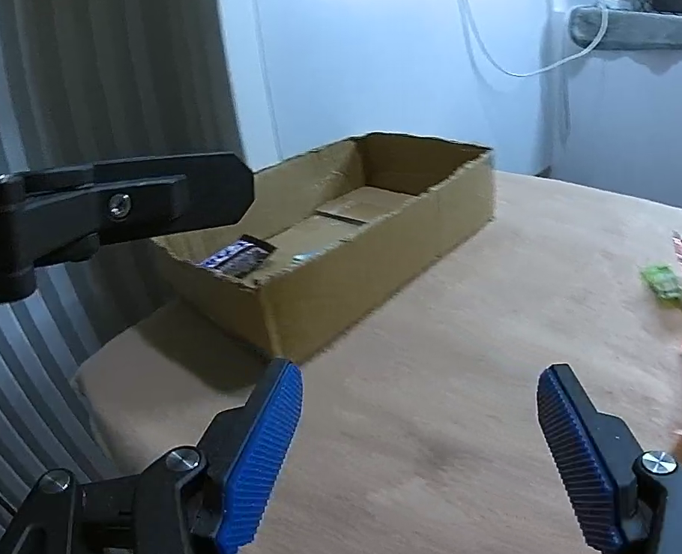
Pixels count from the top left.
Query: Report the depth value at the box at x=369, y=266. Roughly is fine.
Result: The depth is 28 cm.
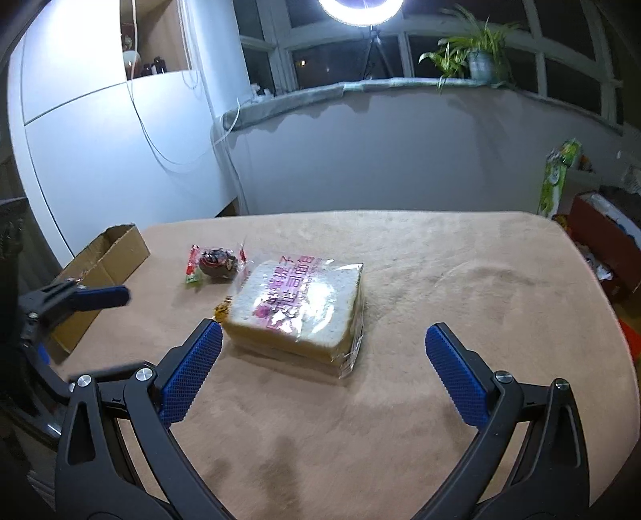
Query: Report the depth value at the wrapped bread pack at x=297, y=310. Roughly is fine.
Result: The depth is 18 cm.
